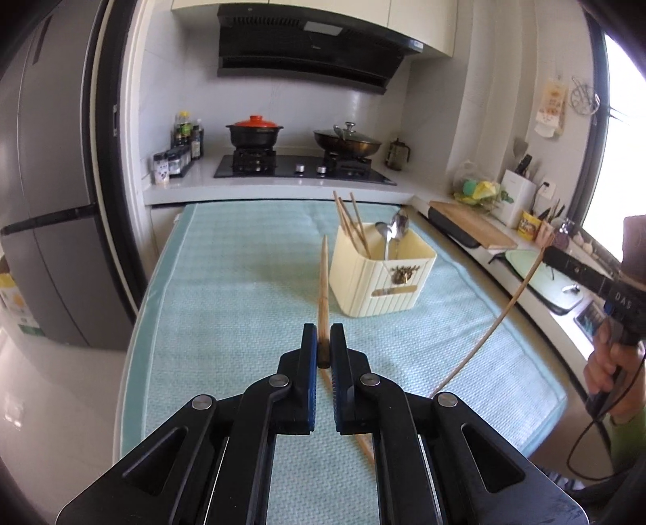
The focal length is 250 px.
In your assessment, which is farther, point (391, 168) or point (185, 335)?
point (391, 168)

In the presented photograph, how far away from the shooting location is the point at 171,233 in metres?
0.579

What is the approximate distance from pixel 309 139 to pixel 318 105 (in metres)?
0.206

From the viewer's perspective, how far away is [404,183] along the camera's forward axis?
3.463 ft

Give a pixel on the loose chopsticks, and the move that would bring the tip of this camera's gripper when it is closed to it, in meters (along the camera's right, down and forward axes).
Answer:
(365, 444), offset (0.054, 0.180, 0.114)

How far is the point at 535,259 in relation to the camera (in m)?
0.613

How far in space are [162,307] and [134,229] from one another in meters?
0.476

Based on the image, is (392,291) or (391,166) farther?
(391,166)

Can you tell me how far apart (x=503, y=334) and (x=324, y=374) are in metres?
0.406

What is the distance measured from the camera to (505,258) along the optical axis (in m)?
0.569

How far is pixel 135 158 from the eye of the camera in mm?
547

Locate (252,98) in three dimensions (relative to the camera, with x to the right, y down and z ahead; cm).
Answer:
(-34.4, -85.2, 101.6)

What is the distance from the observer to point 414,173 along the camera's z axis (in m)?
1.223

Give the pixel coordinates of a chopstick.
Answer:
[324, 282]

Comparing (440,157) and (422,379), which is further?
(440,157)

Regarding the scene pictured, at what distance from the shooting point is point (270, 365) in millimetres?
332

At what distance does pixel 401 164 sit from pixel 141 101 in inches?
51.22

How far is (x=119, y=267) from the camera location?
0.696 metres

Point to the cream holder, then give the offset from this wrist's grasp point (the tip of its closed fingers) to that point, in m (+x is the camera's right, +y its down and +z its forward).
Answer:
(381,278), offset (0.096, -0.017, 0.254)

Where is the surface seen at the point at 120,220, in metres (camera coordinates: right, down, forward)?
(-0.653, -0.154, 0.609)
